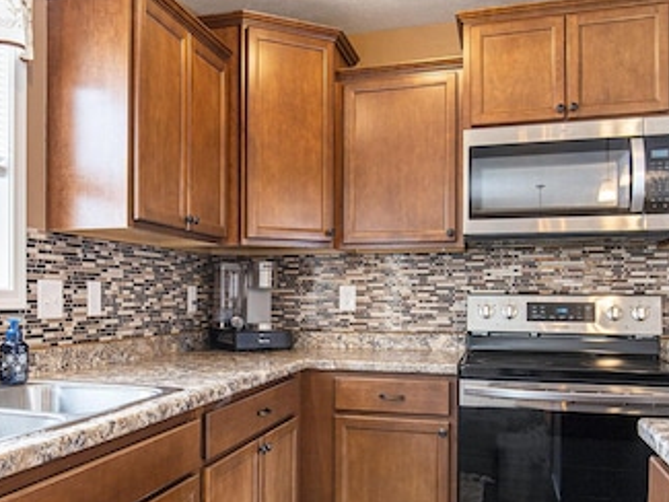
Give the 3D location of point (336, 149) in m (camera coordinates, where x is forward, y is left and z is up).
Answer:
(3.06, 0.00, 0.44)

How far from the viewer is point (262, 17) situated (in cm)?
286

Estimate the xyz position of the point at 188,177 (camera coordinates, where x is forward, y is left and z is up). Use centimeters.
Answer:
(246, 54, 26)

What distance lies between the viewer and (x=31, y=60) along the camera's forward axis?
206 centimetres

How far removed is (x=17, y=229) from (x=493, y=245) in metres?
2.04

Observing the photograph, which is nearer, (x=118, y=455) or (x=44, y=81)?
(x=118, y=455)

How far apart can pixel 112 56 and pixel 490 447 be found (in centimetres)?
188

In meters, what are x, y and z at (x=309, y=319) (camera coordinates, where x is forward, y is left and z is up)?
(3.33, 0.13, -0.34)

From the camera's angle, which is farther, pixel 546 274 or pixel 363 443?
pixel 546 274

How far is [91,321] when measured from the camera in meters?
2.35

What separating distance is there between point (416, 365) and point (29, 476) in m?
1.77

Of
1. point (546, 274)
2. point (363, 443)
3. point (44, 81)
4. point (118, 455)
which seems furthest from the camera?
point (546, 274)

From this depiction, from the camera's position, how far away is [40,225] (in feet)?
6.94

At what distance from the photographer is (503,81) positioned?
288 centimetres

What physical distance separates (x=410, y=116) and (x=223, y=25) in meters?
0.87

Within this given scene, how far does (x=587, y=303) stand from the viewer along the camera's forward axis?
3039mm

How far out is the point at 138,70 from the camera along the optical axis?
2.14m

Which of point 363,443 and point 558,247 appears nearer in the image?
point 363,443

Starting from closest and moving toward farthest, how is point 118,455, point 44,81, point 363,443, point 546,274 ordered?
point 118,455 < point 44,81 < point 363,443 < point 546,274

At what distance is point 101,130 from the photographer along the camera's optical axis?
213cm

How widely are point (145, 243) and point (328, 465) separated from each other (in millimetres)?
1155

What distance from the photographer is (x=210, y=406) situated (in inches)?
71.8

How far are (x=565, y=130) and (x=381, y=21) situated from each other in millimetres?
1047
